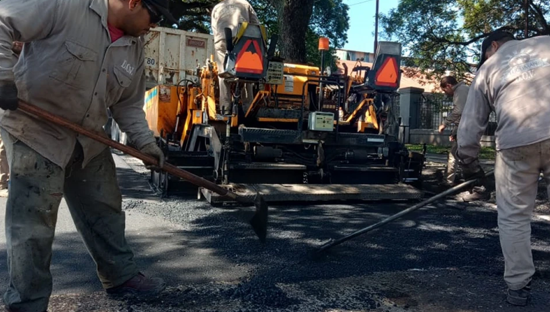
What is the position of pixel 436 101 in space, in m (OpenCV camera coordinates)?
(5.60, -1.90, 17.82)

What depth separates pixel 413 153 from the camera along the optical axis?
730cm

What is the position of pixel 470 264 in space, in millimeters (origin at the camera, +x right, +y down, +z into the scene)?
(1530, 851, 4034)

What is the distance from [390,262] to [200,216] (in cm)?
240

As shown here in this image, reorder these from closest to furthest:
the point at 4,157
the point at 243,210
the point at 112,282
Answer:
1. the point at 112,282
2. the point at 243,210
3. the point at 4,157

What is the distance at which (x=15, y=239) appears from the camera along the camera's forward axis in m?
2.62

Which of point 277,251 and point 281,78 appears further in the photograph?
point 281,78

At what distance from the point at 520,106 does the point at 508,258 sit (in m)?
0.95

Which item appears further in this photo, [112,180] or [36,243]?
[112,180]

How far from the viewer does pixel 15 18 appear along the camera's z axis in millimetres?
2505

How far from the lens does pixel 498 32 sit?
3.63 m

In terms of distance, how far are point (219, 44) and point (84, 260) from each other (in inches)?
129

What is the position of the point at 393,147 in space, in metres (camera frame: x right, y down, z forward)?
(1.65, -0.13, 7.21)

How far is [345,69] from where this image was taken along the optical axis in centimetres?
727

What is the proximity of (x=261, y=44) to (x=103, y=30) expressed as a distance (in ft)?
11.2

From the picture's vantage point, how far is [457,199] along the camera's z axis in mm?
7084

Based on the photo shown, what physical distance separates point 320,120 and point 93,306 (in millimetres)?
4169

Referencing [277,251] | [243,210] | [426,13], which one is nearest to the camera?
[277,251]

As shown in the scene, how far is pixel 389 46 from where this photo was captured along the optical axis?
6.94m

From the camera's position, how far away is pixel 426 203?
12.7 ft

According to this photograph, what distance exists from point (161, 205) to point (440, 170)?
5.24 meters

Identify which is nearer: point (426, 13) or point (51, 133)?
point (51, 133)

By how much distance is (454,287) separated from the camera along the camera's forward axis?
11.4ft
